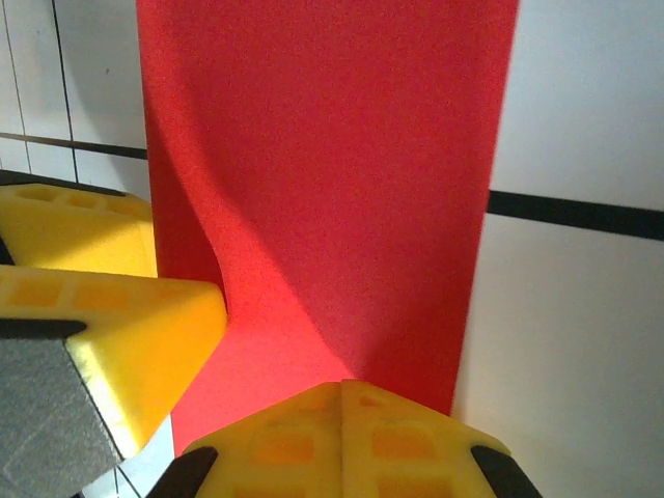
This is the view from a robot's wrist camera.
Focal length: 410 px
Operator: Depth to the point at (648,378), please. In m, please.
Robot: 0.058m.
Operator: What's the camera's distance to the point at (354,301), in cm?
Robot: 9.2cm.
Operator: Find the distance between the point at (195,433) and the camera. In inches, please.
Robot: 5.9in.
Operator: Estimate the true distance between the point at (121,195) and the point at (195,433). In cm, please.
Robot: 8.9cm.
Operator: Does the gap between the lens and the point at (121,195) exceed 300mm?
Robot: Nope.
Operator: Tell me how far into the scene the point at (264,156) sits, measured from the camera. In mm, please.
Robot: 102mm.
